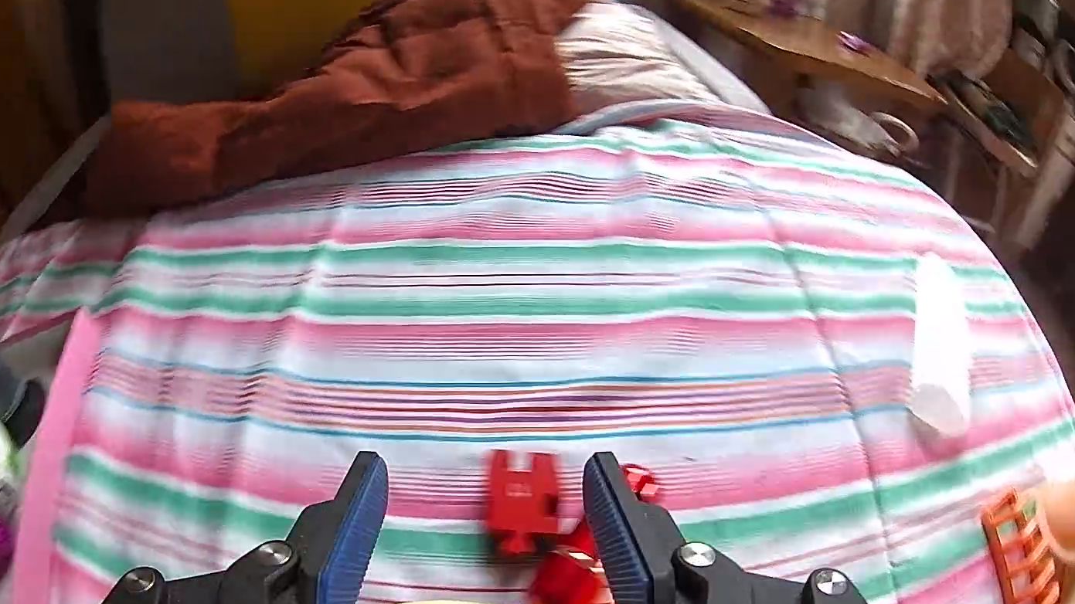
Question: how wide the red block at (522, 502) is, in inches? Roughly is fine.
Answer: 1 inch

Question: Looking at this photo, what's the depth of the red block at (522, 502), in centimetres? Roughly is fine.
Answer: 18 centimetres

